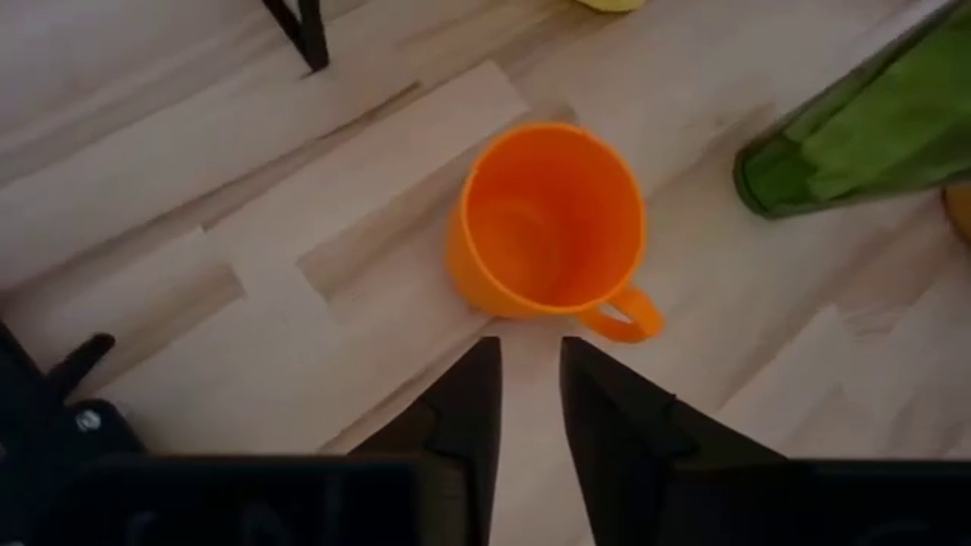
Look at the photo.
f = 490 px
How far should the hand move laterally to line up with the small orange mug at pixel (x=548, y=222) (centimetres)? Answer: It comes to 2.5 centimetres to the right.
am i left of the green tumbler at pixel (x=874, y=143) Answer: yes
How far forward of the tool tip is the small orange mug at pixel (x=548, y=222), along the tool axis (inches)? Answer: Still 7.7 inches.
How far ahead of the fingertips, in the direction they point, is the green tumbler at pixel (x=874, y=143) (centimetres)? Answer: Around 15.8 centimetres to go.
